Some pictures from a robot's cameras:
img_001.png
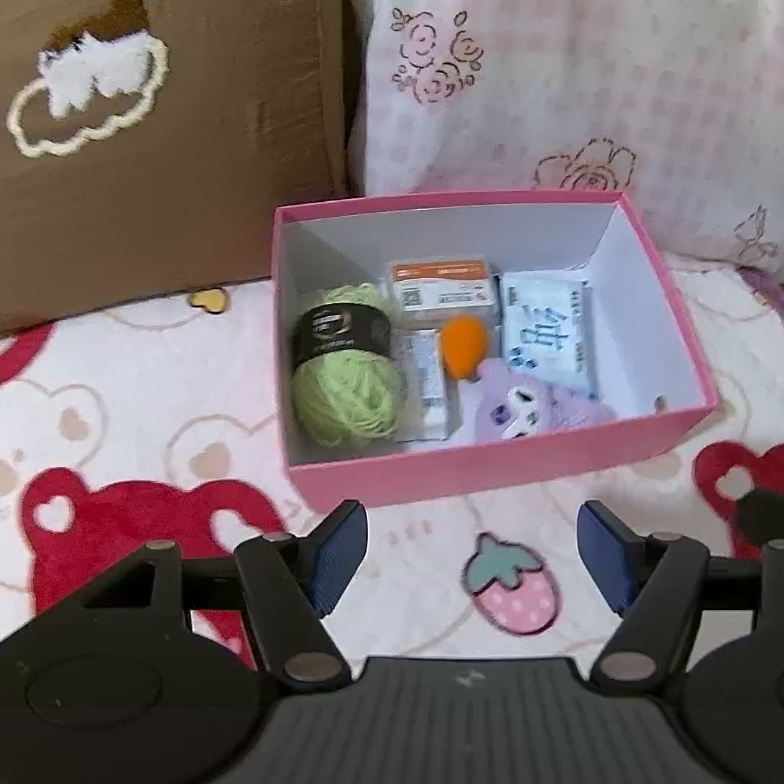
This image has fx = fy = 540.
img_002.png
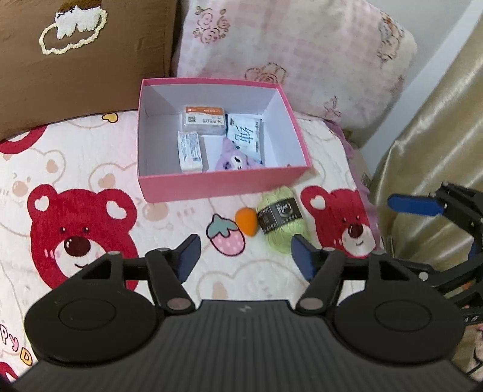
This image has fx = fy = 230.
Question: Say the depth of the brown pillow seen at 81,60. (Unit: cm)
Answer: 26.9 centimeters.

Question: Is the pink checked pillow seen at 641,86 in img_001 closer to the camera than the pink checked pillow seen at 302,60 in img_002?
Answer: Yes.

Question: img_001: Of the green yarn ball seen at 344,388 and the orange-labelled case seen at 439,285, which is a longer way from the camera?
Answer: The orange-labelled case.

